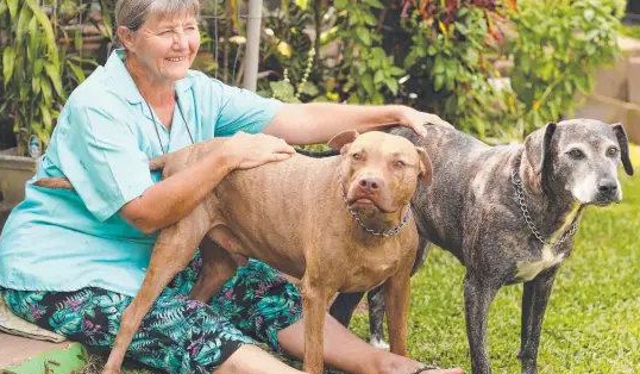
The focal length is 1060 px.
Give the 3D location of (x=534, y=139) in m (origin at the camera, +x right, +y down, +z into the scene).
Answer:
(0.76, -0.17, 3.74)

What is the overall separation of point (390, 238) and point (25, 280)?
1.41 meters

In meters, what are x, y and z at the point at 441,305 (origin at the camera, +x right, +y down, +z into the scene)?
(0.62, 0.60, 5.39)

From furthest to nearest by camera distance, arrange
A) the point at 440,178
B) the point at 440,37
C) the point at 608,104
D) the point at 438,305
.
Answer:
the point at 608,104 > the point at 440,37 > the point at 438,305 > the point at 440,178

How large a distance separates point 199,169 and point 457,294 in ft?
7.20

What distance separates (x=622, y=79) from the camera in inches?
384

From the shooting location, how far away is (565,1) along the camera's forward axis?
805 cm

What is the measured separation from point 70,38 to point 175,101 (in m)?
1.96

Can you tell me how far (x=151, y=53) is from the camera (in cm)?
394

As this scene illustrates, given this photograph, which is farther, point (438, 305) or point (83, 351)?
point (438, 305)

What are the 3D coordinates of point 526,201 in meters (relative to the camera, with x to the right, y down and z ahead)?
(0.74, 0.05, 3.78)

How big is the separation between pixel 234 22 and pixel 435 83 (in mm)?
1474

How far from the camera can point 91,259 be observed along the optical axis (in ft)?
13.2

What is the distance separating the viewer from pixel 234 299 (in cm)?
435

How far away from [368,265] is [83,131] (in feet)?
3.80

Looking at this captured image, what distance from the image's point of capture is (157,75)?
4.02 metres

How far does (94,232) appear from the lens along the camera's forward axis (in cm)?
405

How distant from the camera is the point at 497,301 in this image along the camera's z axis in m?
5.47

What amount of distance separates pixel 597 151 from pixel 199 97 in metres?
1.63

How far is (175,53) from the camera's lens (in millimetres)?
3941

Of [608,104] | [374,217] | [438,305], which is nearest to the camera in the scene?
[374,217]

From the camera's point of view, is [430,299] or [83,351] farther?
[430,299]

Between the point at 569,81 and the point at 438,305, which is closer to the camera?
the point at 438,305
